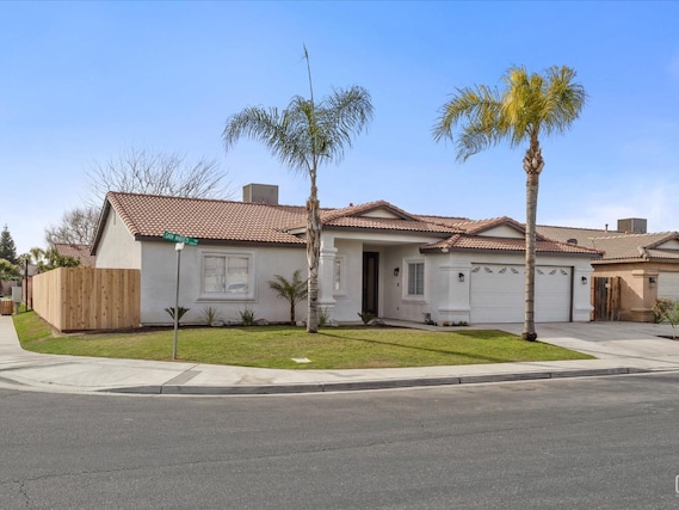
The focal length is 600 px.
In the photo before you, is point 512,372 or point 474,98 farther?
point 474,98

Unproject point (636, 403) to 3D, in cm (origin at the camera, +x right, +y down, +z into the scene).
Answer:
(484, 241, 983)

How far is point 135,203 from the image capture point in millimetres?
22273

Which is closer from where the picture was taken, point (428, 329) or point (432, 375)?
point (432, 375)

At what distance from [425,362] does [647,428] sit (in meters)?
6.42

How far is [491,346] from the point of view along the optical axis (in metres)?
16.2

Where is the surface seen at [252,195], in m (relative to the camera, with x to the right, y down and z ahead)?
(-4.15, -2.84, 28.79)

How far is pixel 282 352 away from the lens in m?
14.5

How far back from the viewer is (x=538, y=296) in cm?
2291

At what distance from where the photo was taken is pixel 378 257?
2500cm

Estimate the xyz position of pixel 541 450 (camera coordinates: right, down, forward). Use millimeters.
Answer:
(2253, 2186, 6748)

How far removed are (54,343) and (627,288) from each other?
2170cm

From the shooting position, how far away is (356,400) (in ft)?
32.9

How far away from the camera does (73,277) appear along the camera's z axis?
61.2 ft

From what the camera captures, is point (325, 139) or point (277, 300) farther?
point (277, 300)

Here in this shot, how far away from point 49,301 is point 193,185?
84.0 ft

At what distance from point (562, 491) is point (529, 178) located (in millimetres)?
13370

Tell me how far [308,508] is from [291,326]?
1518cm

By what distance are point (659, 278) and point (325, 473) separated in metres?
23.5

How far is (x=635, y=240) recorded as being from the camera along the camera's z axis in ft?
89.9

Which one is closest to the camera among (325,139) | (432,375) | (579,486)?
(579,486)

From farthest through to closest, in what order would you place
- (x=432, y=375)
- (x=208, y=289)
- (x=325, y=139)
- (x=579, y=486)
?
(x=208, y=289) > (x=325, y=139) > (x=432, y=375) > (x=579, y=486)

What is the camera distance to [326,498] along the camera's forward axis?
5.13 meters
